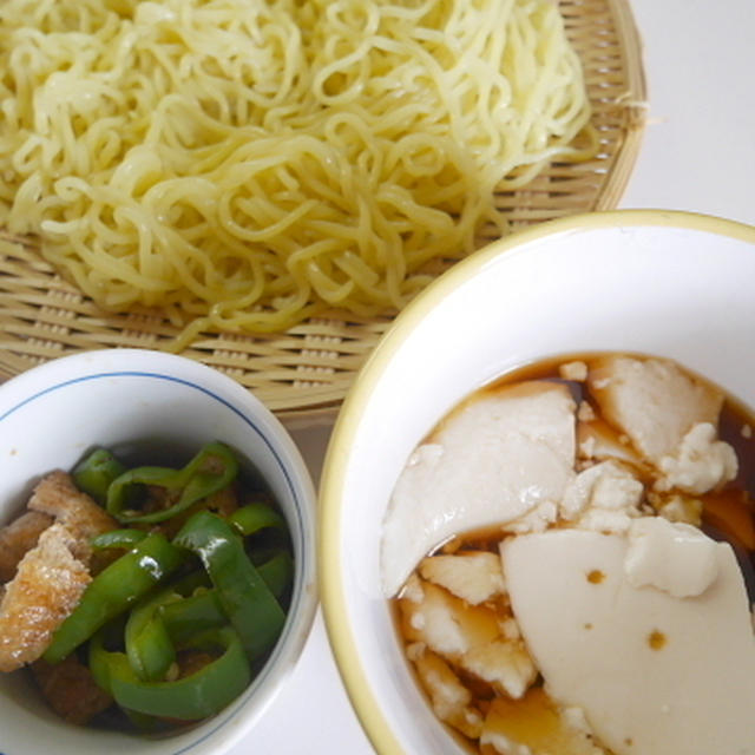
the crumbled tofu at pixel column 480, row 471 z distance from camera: 30 cm
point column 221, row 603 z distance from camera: 32 cm
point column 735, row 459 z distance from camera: 31 cm
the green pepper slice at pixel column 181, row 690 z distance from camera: 31 cm
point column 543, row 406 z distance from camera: 31 cm
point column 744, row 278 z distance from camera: 29 cm
